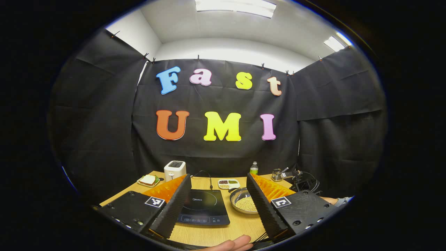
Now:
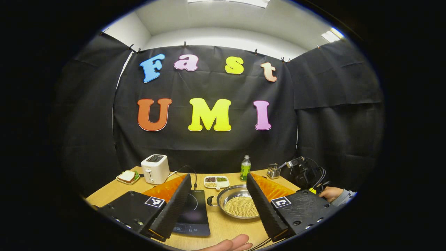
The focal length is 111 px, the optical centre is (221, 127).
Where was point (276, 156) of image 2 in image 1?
[280, 162]
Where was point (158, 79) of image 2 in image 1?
[175, 92]
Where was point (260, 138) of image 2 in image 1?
[266, 147]
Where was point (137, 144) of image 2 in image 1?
[155, 151]
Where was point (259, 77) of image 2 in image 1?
[266, 91]
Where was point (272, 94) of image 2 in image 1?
[277, 108]
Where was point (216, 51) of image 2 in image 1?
[227, 66]
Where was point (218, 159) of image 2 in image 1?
[229, 165]
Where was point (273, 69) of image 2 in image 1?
[278, 83]
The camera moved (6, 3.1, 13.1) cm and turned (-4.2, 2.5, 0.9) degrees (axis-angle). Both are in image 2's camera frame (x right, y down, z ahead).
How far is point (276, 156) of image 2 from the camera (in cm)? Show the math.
In image 1: (280, 162)
Lens distortion: too large to triangulate
Depth ≈ 94.7 cm
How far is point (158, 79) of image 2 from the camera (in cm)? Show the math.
In image 1: (175, 92)
Lens distortion: too large to triangulate
Depth ≈ 76.7 cm
